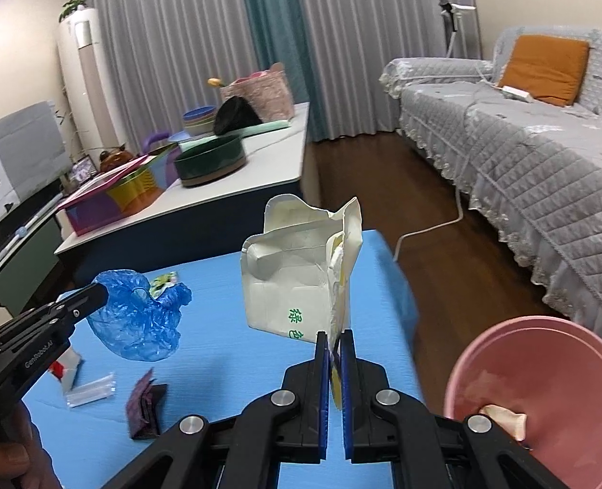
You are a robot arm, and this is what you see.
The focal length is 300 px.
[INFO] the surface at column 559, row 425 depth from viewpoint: 23.8 centimetres
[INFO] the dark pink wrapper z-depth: 24.2 centimetres
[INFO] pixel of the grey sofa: column 574, row 171
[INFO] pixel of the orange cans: can't see any orange cans
